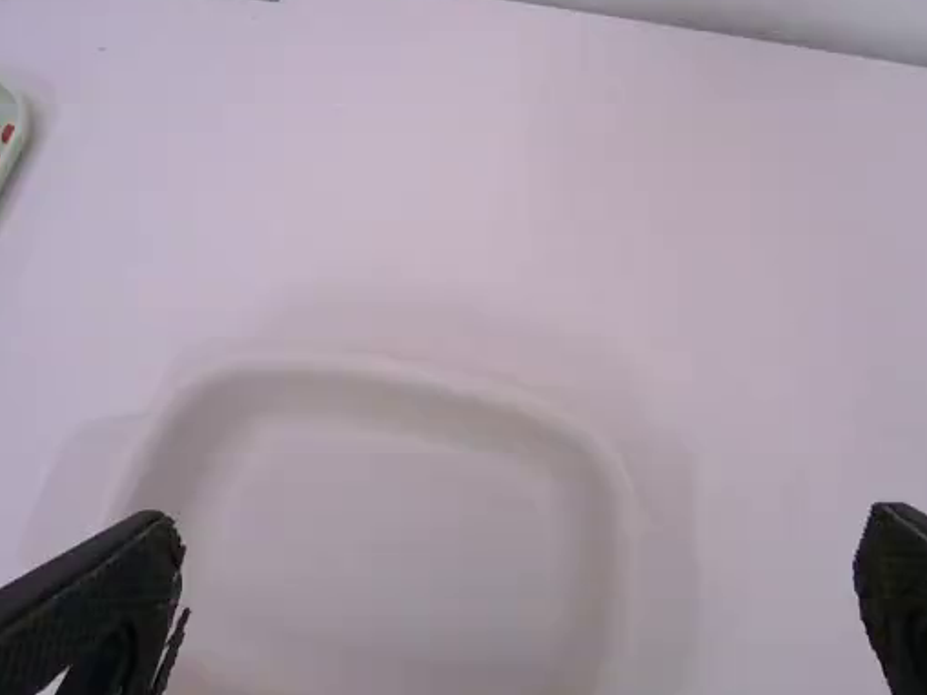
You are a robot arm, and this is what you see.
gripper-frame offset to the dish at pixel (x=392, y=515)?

Left 5.4 cm, down 14.3 cm, forward 15.5 cm

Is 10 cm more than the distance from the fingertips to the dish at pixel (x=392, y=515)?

No

